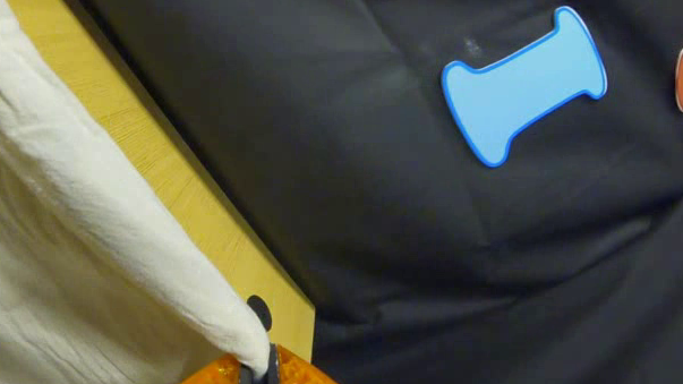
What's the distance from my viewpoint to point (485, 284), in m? The depth is 0.659 m.
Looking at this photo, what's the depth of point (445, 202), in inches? 21.6 in or so.
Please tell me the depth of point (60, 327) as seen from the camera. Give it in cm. Point (60, 327) sits about 12.0 cm away.
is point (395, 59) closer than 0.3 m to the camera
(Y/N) N
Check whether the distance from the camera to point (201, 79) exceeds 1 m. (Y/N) N
